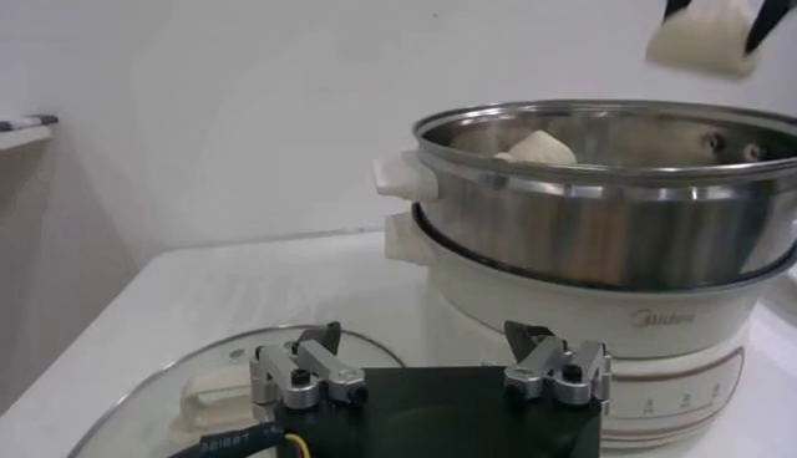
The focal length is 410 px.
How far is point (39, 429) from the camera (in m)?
0.35
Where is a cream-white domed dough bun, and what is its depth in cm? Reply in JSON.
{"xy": [538, 148], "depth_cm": 40.0}
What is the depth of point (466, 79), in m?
0.61
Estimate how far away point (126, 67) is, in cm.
55.8
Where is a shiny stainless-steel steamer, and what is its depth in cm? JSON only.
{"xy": [665, 217], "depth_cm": 21.6}
